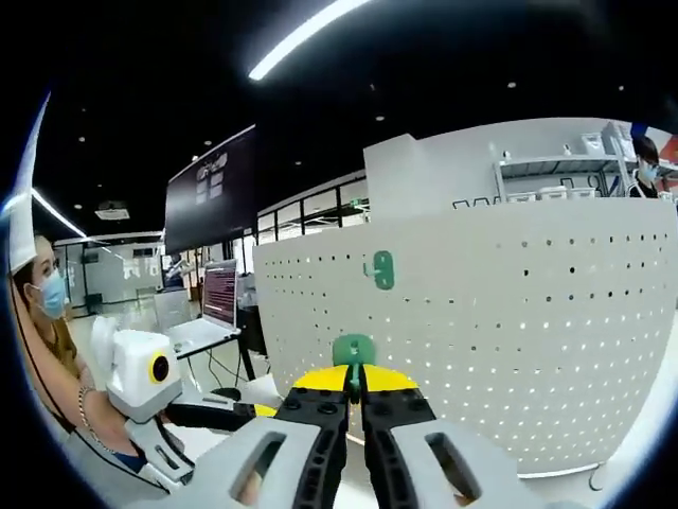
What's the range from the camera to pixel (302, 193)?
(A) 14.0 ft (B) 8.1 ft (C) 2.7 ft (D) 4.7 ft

A

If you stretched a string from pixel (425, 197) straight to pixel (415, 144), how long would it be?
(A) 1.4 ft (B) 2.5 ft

B

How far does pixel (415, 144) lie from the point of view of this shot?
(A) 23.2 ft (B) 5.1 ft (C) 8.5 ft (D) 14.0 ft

C

